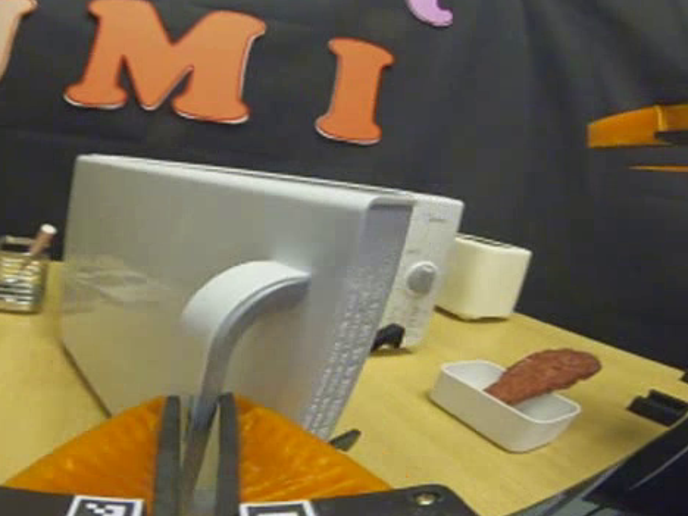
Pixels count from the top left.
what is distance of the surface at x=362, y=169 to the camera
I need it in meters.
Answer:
1.106 m from the camera.
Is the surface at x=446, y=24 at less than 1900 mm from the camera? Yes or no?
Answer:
Yes
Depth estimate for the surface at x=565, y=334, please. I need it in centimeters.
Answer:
Somewhere near 81.0 cm.
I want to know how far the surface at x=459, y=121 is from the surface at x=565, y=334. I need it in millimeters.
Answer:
It's about 707 mm.
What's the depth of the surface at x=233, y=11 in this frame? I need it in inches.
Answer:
35.2 in from the camera.
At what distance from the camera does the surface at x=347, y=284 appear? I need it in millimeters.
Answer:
About 150 mm.
